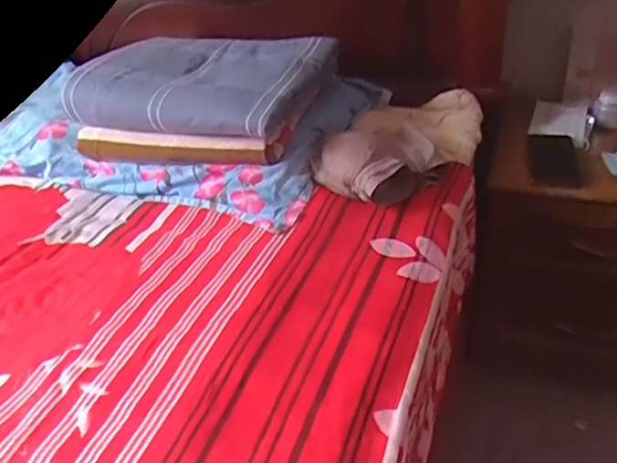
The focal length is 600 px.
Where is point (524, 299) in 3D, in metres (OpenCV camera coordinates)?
(0.383, 0.121, 1.061)

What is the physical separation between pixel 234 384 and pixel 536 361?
2.511 feet

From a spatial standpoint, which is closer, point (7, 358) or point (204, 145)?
point (7, 358)

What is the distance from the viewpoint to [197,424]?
57.2cm

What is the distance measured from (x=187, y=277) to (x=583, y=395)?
89.4cm

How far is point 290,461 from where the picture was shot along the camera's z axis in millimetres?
511

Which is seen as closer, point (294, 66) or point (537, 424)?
point (294, 66)

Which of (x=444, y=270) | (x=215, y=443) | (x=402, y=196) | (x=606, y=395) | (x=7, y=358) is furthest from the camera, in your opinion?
(x=606, y=395)

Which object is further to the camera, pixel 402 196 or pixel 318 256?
pixel 402 196

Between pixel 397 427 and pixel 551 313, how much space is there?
605mm

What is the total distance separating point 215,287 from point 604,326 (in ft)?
2.444

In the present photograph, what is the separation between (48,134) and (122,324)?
1.654 feet

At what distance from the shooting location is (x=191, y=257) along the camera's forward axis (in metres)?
0.806

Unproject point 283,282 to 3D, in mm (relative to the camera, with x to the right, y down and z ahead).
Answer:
(-30, 61, 711)

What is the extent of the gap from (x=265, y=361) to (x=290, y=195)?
0.305 m

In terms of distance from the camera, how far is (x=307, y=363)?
62.9cm

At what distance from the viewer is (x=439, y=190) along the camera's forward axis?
0.908m

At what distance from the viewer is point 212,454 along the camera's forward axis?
1.791 ft

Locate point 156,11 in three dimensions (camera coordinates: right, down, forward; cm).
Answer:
(-33.0, -47.9, 129.8)

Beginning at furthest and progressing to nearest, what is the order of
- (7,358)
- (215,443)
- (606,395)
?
(606,395)
(7,358)
(215,443)

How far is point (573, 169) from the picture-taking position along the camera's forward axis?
99.7 centimetres

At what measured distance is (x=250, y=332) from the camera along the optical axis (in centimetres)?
66.2

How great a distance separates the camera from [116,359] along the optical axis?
0.652m
